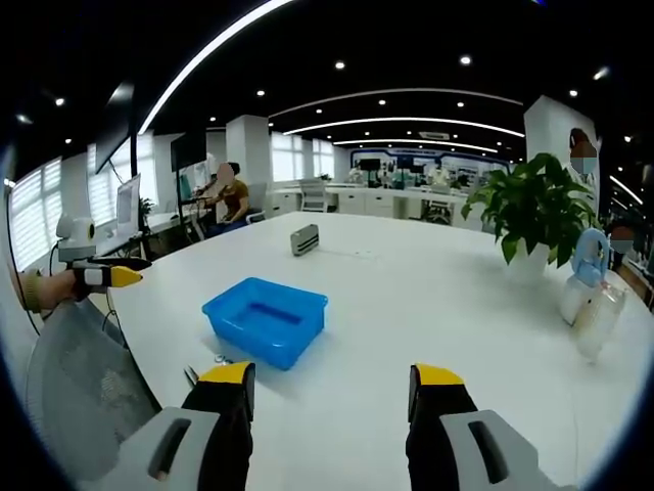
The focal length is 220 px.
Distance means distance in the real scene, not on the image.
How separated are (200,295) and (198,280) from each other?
0.281 feet

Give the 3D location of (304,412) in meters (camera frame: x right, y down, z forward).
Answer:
(-0.028, 0.163, 0.189)

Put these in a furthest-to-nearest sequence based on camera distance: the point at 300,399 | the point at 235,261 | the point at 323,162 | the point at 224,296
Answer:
the point at 323,162
the point at 235,261
the point at 224,296
the point at 300,399

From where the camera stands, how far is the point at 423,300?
1.254 feet

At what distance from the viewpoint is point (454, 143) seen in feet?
14.08

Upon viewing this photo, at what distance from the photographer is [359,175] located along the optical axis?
507.9cm

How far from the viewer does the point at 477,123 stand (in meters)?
3.14

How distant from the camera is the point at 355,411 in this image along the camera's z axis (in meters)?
0.19

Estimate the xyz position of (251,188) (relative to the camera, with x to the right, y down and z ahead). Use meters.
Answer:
(-0.838, -0.777, 2.131)

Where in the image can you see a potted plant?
(530, 220)

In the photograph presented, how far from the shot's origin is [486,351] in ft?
0.78

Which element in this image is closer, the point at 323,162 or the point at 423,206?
the point at 423,206

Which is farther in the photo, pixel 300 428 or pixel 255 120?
pixel 255 120

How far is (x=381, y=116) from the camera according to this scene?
4004mm

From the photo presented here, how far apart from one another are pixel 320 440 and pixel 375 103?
4820mm

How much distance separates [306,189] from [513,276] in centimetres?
290.0

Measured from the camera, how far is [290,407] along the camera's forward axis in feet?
0.64

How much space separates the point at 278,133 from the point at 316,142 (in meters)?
1.28
